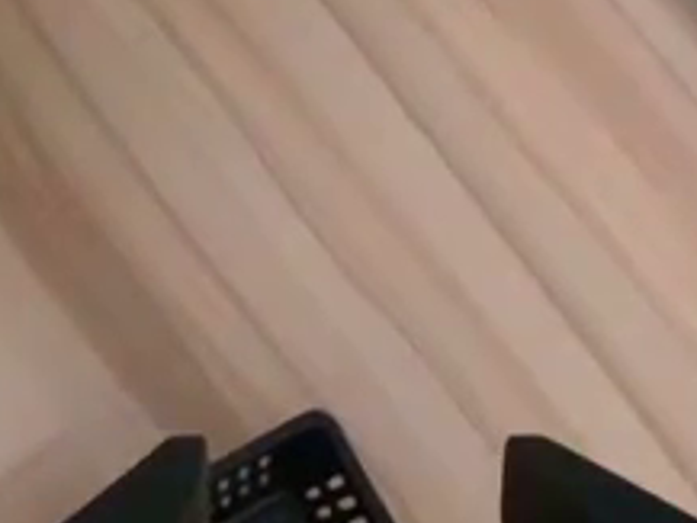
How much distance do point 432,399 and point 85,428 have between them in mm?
119

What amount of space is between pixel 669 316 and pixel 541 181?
68mm

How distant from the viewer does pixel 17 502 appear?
0.33 meters

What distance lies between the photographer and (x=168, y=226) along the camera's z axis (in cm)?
36.5

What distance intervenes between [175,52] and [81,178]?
59 mm

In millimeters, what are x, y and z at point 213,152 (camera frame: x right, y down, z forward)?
(-49, -39, 375)

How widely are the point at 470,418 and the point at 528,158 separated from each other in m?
0.10

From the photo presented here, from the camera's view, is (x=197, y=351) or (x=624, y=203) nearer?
(x=197, y=351)

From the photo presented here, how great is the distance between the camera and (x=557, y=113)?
401mm

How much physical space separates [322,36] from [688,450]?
0.20 meters

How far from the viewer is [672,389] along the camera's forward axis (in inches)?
14.91

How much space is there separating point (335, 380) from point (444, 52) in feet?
0.44

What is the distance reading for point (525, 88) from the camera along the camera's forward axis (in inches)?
15.84

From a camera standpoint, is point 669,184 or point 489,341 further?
point 669,184

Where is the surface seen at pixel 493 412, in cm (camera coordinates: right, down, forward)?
(5.0, 5.3, 36.6)

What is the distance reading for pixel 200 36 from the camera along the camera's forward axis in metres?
0.39

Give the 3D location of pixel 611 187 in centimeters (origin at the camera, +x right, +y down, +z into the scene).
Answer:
(9.7, -2.7, 39.7)

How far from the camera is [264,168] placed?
0.38 meters

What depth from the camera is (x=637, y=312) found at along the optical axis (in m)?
0.39

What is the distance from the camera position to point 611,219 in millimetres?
393
